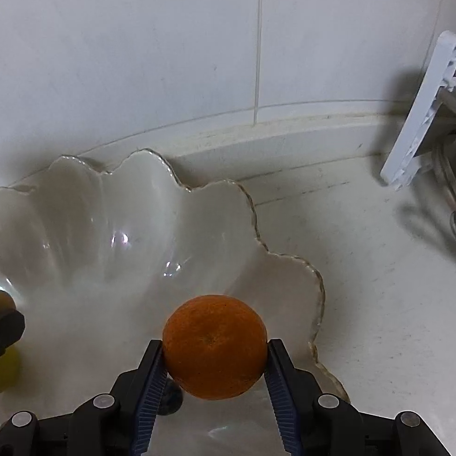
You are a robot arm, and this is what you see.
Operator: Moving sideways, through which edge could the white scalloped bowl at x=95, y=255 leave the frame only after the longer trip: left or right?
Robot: right
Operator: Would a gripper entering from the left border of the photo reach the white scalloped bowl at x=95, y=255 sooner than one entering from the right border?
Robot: yes
